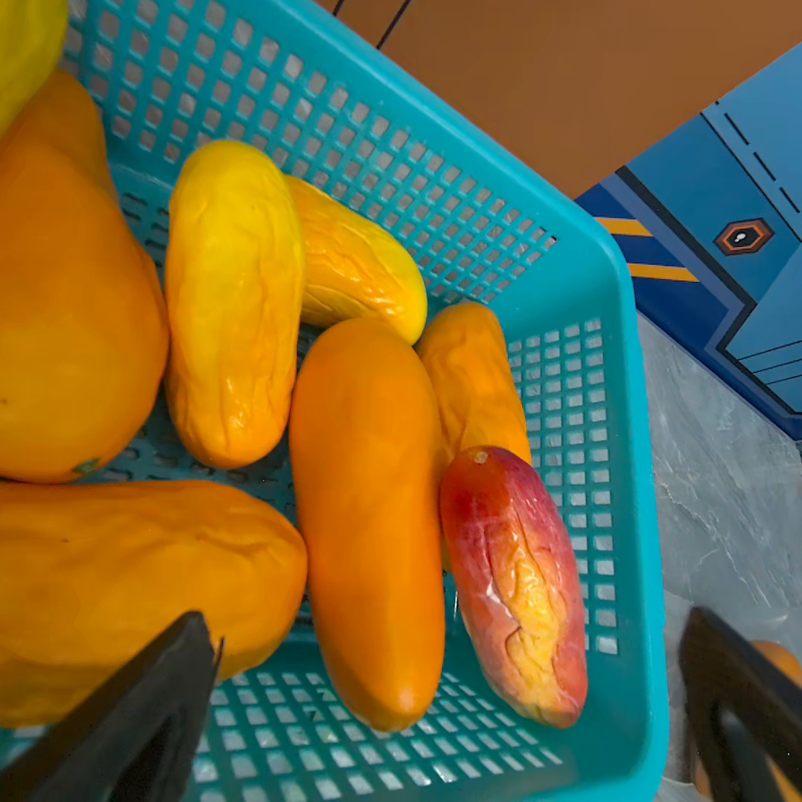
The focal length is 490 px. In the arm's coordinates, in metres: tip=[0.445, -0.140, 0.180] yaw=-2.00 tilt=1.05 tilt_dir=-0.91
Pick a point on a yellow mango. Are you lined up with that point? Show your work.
Yellow mango: pixel (236, 250)
Where the gripper would land if lowered vertically: (274, 615)
Error right in the picture ≈ -0.037 m
Error up in the picture ≈ 0.109 m
Picture right, in the arm's axes = (cos(yaw), sin(yaw)) = (cos(-2.00), sin(-2.00)) = (-0.416, -0.909)
Picture up, in the arm's axes = (-sin(yaw), cos(yaw)) = (0.909, -0.416)
Move = error right × picture right + error up × picture up = -0.037 × (-0.416, -0.909) + 0.109 × (0.909, -0.416) = (0.114, -0.012) m
Goal = tip + move = (0.445, -0.140) + (0.114, -0.012) = (0.559, -0.152) m
Distance to move = √(0.114² + (-0.012)²) = 0.115 m
Lined up (within 0.02 m)? 0.115 ≥ 0.02, so no
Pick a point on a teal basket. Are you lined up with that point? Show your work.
Teal basket: pixel (202, 52)
Where the gripper would land if lowered vertically: (274, 615)
Error right in the picture ≈ -0.062 m
Error up in the picture ≈ 0.197 m
Picture right, in the arm's axes = (cos(yaw), sin(yaw)) = (cos(-2.00), sin(-2.00)) = (-0.416, -0.909)
Picture up, in the arm's axes = (-sin(yaw), cos(yaw)) = (0.909, -0.416)
Move = error right × picture right + error up × picture up = -0.062 × (-0.416, -0.909) + 0.197 × (0.909, -0.416) = (0.205, -0.026) m
Goal = tip + move = (0.445, -0.140) + (0.205, -0.026) = (0.650, -0.166) m
Distance to move = √(0.205² + (-0.026)²) = 0.207 m
Lined up (within 0.02 m)? 0.207 ≥ 0.02, so no
